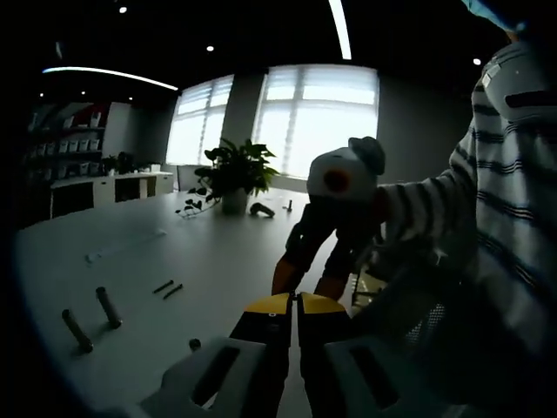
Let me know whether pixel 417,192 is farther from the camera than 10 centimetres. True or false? True.
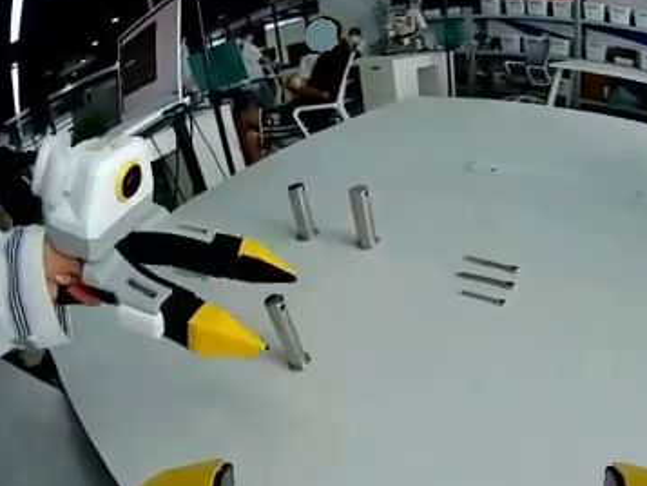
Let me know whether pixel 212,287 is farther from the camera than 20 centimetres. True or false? True.
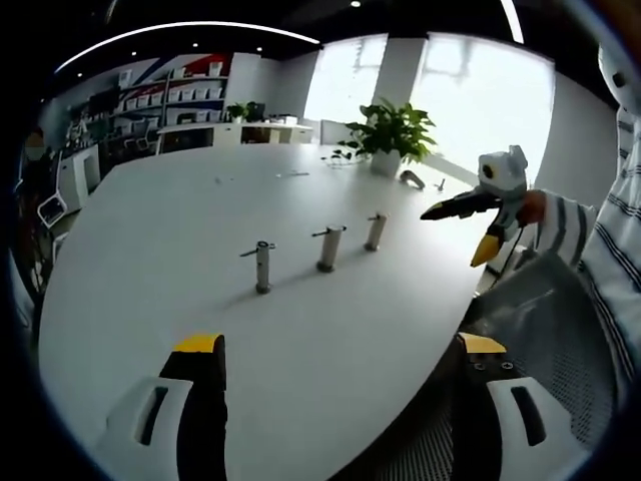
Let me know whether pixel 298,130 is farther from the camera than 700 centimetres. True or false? False.
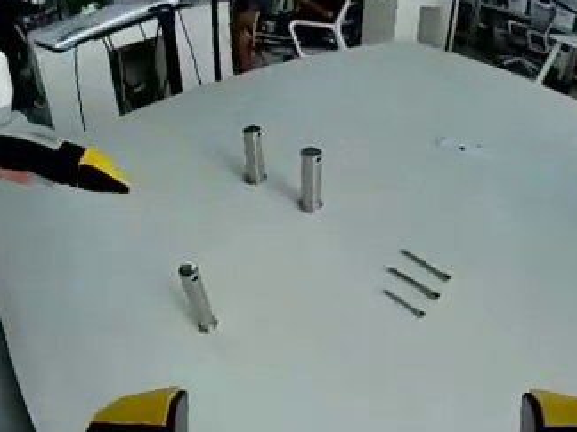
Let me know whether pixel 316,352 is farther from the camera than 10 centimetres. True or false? True.
